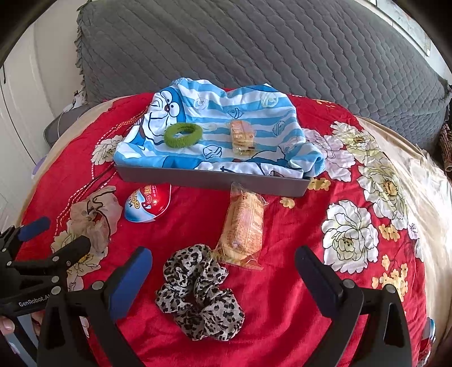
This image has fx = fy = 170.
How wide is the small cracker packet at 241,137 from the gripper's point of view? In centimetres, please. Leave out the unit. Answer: 4
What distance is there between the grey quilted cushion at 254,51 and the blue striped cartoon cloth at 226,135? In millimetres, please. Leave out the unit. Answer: 401
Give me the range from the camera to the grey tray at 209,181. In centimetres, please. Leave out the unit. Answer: 24
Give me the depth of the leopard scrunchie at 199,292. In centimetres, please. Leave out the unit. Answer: 15
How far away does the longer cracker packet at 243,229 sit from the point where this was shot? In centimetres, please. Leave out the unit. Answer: 17
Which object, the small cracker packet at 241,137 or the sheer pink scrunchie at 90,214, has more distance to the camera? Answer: small cracker packet
